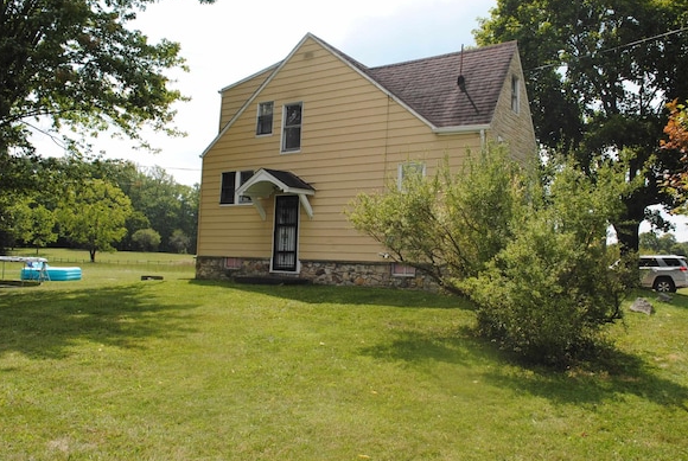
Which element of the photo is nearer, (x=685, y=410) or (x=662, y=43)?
(x=685, y=410)

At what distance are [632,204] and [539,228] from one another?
694 inches

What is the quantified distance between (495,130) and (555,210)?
728 cm

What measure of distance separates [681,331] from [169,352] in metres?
8.52

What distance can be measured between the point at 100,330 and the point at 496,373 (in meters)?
6.24

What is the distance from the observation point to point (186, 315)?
958 centimetres

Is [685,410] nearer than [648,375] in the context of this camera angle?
Yes

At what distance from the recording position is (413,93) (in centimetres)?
1486

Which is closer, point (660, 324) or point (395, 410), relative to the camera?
point (395, 410)

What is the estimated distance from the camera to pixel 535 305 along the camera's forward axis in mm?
5986

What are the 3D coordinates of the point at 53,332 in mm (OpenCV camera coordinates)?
(-4584, 1611, 8030)

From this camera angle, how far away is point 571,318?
5960mm

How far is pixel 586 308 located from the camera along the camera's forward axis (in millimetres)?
6024

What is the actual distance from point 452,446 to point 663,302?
11.4 metres

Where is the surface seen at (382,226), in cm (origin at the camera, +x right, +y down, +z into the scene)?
(64, -6, 826)

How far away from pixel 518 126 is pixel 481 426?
1250 cm

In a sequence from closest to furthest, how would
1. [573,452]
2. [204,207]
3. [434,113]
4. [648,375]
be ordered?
[573,452], [648,375], [434,113], [204,207]

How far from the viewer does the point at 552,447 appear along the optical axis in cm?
413

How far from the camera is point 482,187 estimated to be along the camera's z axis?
713 centimetres

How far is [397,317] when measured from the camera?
931cm

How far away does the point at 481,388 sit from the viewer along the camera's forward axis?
552 cm

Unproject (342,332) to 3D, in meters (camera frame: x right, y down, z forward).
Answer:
(-0.03, 1.63, 8.03)

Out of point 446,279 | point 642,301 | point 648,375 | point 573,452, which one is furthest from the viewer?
point 642,301
